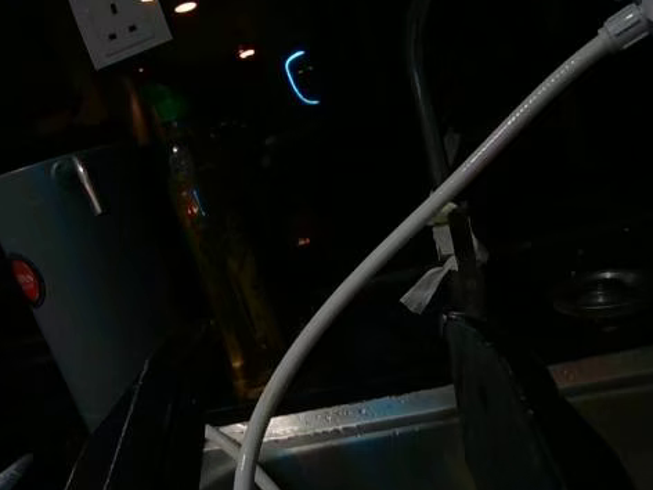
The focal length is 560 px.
[request] Determine the distance from pixel (460, 206) to pixel (212, 260). (Unit: cm)
[reply] 20.1
[request] I'm wondering how far pixel (440, 453) is from pixel (198, 213). (Unit: cm)
[reply] 26.8
[request] What is the depth value of pixel (440, 453)? (Unit: cm)
[reply] 42.8
[request] Estimate the distance from the camera to pixel (343, 485). (Unit: cm)
[reply] 44.0
[request] How far from the camera would you say pixel (204, 173) is? (Unit: cm)
[reply] 45.2
[request] How far into the scene is pixel (198, 213), counting from the camera? (Unit: cm)
[reply] 45.0
[request] how far away is pixel (212, 260) from the camera in this shot
(Unit: cm)
[reply] 45.5
[request] Give me the range from the camera to pixel (631, 270). (Unit: cm)
[reply] 46.2
